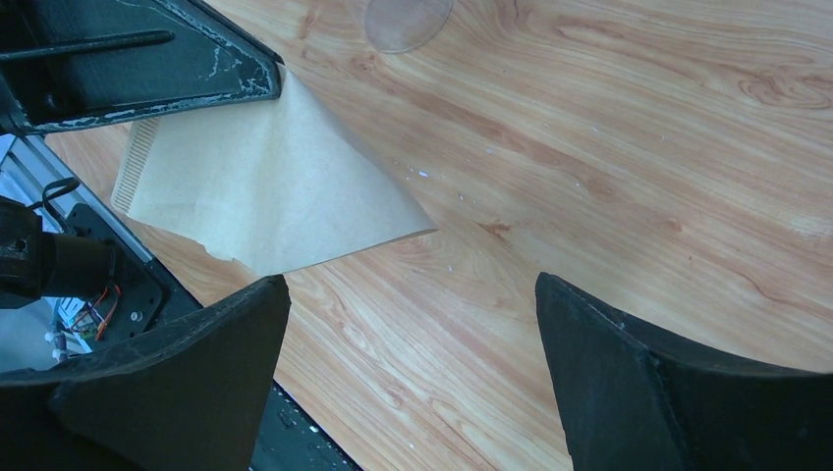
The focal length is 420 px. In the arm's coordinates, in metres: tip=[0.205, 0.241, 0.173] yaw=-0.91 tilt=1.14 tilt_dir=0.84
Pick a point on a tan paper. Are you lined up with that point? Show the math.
Tan paper: pixel (252, 177)
Going straight down, the gripper lands at: (491, 307)
Gap right in the picture: about -0.050 m
Gap up in the picture: about 0.041 m
Picture right, in the arm's axes = (cos(yaw), sin(yaw)) = (cos(-0.91), sin(-0.91)) = (0.614, -0.790)
Picture up, in the arm's axes = (-sin(yaw), cos(yaw)) = (0.790, 0.614)
Move = gap right * picture right + gap up * picture up = -0.050 * (0.614, -0.790) + 0.041 * (0.790, 0.614) = (0.002, 0.065) m
Target = tip + move = (0.205, 0.241) + (0.002, 0.065) = (0.207, 0.306) m
Length of the move = sqrt(0.002^2 + 0.065^2) = 0.065 m
Lined up (within 0.02 m)? 0.065 >= 0.02, so no
